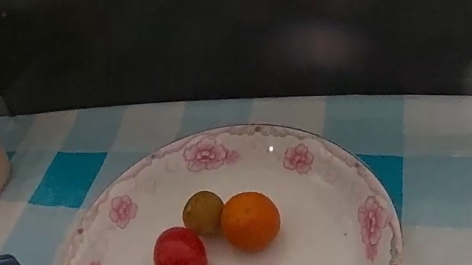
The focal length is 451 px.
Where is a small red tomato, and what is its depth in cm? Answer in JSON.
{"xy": [180, 256], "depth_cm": 22.3}
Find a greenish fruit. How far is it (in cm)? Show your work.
Location: (203, 213)
Edges: (182, 210), (221, 215)
Apparent size = √((221 - 182)² + (215 - 210)²) = 39 px
True size ≈ 2.2 cm
Depth = focal length · true size / apparent size = 451 · 2.2 / 39 = 25.4 cm
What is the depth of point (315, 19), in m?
0.273
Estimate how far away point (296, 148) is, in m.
0.269
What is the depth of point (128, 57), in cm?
31.8
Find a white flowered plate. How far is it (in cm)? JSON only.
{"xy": [357, 190], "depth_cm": 24.3}
